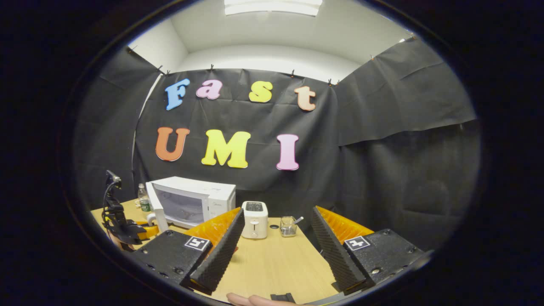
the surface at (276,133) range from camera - 106.2 cm
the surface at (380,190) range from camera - 59.4 cm
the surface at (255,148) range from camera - 102.4 cm
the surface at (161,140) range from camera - 83.4 cm
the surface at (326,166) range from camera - 104.2 cm
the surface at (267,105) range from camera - 108.0 cm
